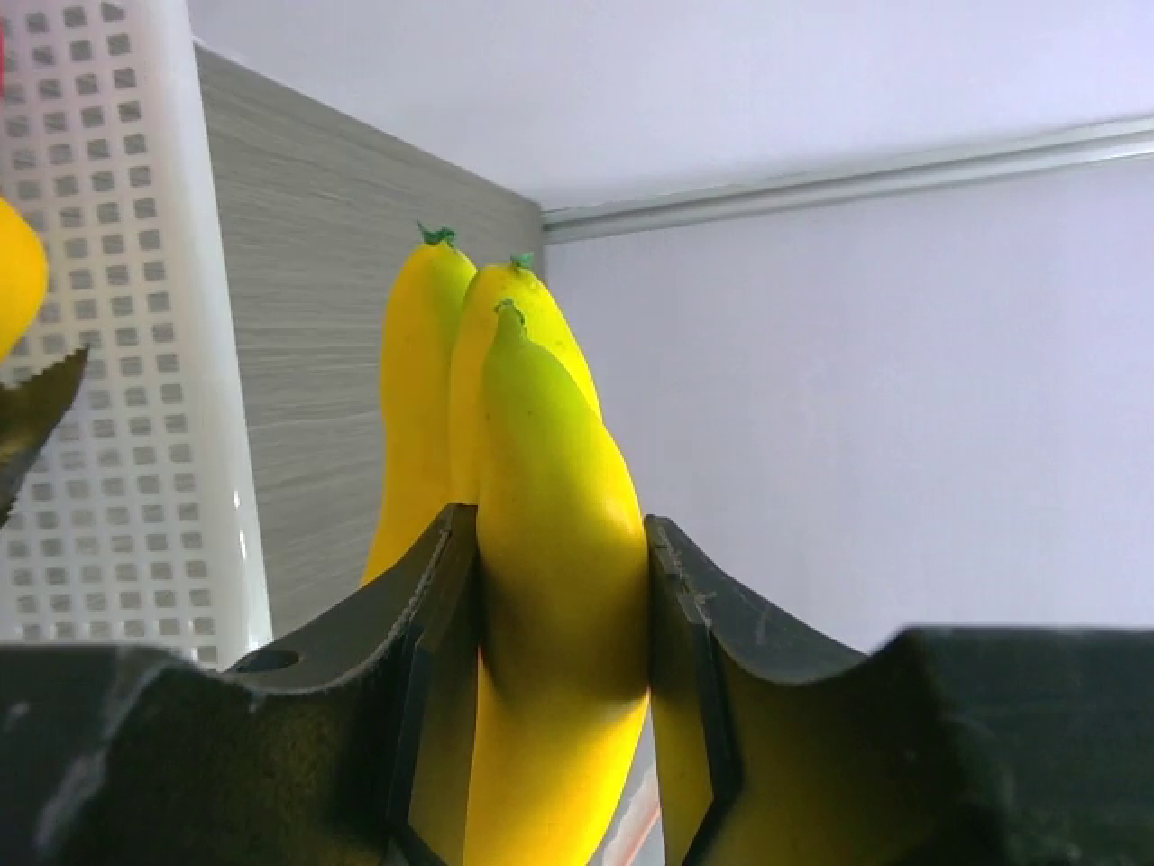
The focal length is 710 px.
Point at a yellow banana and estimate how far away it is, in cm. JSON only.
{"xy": [563, 686], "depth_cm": 10.8}
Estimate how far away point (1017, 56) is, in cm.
45.4
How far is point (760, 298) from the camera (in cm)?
74.3
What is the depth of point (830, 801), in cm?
4.9
